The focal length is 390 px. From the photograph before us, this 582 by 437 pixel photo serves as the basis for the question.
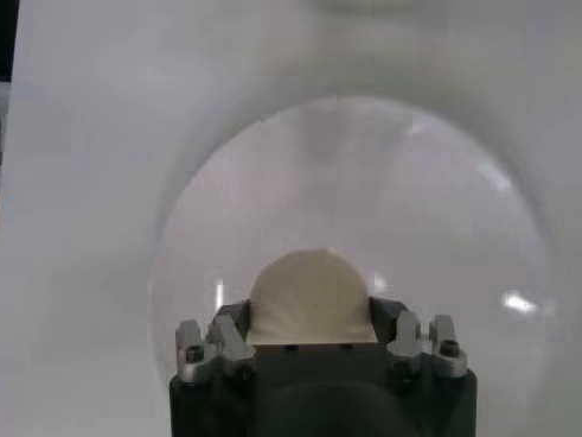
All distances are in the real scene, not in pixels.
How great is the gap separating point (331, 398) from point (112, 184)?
0.822ft

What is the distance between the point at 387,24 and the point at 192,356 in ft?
1.01

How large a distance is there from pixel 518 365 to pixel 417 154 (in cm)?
19.1

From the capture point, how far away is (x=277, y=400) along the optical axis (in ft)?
0.43

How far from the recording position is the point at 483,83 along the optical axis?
13.17 inches

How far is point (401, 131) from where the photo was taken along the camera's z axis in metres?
0.30

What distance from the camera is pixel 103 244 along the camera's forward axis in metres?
0.31

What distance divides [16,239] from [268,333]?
8.68 inches

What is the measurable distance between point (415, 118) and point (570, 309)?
0.22 meters

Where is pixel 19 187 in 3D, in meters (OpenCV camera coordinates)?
(-0.208, -0.024, 0.303)

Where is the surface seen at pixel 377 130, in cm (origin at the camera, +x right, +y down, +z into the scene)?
(6.8, -6.9, 30.5)

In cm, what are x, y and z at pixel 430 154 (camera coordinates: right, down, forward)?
(11.2, -5.1, 31.0)

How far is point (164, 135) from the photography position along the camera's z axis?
31.3 cm

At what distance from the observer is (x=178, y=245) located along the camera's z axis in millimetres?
292

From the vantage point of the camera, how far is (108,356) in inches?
11.94

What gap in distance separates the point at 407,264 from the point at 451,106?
140 millimetres

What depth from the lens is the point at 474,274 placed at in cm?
32.0

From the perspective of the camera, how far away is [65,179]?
0.31 m

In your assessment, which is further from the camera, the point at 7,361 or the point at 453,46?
the point at 453,46
